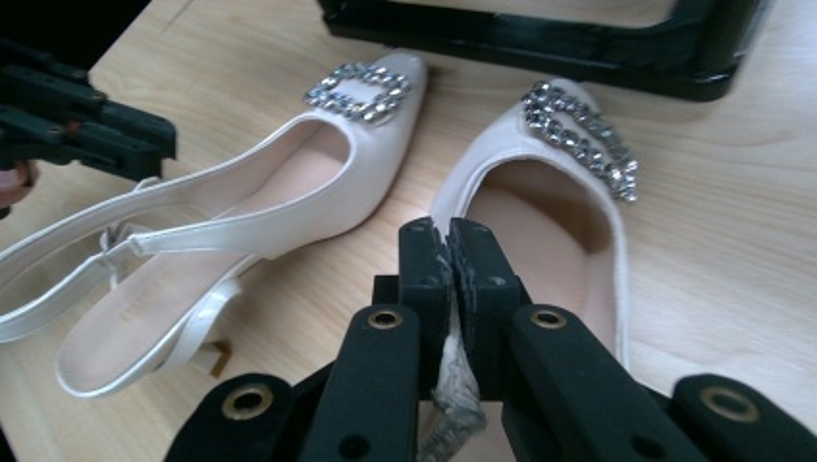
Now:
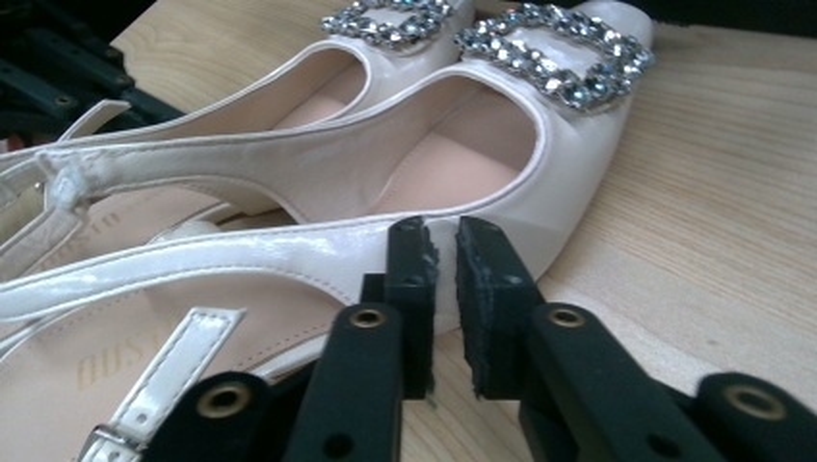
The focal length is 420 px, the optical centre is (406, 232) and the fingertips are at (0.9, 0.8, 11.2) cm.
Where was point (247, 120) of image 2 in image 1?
[246, 176]
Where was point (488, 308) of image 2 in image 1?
[472, 310]
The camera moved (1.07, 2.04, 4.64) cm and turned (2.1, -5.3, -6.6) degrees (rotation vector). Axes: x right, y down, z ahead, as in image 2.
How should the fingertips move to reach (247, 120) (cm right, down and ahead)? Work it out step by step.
Same point in image 1: (246, 176)
Lens distortion: small
Corrected for the turn = (246, 176) rotated by (-2.1, 5.3, 6.6) degrees = (296, 178)
Disparity in y = 178 - 120 = 58 px
Pixels from centre = 178 - 232 = -54 px
Depth = (focal length × move down - pixels from centre × move ahead) / disparity = (420 × 2.04 - (-54) × 4.64) / 58 = (856.8 - (-250.56)) / 58 = 1107.36 / 58 = 19.1 cm
Right of the camera = (x - centre x) × depth / focal length = (247 - 406) × 19.1 / 420 = -7.2 cm
Down from the camera = (y - centre y) × depth / focal length = (120 - 232) × 19.1 / 420 = -5.1 cm
Offset = (right, down, depth) - fingertips = (-7.2, -5.1, 19.1) - (0.9, 0.8, 11.2) = (-8.1, -5.9, 7.9) cm
Would closing now pinch that exact spot? no
